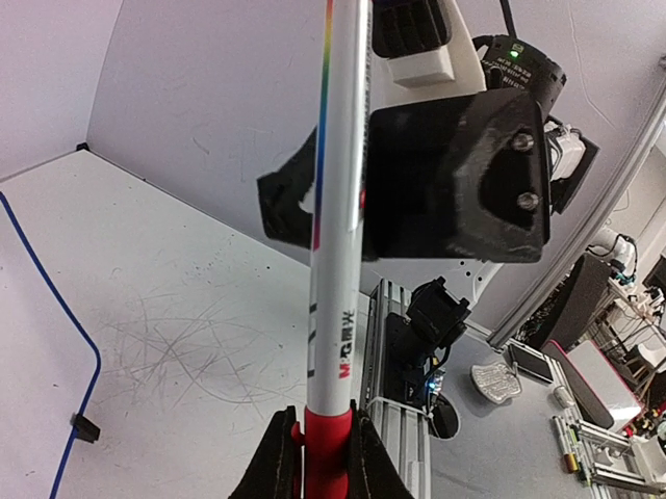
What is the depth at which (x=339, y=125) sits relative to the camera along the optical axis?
6.3 centimetres

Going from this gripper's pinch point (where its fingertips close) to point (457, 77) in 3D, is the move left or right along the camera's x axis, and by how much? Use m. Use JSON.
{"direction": "right", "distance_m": 0.059}

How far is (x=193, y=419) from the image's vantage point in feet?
1.093

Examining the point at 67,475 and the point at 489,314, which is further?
the point at 489,314

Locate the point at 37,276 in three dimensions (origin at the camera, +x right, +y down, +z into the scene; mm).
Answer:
(-253, 29, 242)

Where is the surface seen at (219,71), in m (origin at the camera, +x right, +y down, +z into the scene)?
(-0.195, -0.319, 0.585)

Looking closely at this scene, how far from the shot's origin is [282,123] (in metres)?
0.611

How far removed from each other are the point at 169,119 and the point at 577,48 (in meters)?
0.801

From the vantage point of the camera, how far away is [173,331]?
418mm

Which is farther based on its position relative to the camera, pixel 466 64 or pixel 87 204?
pixel 87 204

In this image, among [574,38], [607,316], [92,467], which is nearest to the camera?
[92,467]

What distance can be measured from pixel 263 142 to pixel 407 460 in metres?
0.567

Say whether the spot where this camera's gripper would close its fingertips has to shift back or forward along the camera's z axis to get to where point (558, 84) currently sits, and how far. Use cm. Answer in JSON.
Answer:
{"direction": "forward", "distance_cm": 7.7}

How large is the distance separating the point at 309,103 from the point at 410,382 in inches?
19.38

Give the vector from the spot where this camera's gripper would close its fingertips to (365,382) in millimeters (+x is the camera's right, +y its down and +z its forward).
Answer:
(62, 155, 406)

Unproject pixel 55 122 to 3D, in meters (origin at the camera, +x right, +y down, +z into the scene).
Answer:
(-0.548, -0.248, 0.551)

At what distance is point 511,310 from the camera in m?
0.706

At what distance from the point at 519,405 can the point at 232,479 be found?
1.877 feet

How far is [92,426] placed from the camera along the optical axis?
0.813ft

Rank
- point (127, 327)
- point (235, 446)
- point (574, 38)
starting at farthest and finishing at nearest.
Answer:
point (574, 38) > point (127, 327) > point (235, 446)

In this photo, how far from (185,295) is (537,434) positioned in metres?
0.679

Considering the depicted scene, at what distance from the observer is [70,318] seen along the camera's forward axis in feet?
0.900

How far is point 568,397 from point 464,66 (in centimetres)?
84.2

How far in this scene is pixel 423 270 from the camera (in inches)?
27.65

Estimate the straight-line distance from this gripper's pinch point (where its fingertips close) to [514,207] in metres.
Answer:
0.097

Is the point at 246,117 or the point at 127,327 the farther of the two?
the point at 246,117

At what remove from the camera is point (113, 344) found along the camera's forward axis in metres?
0.356
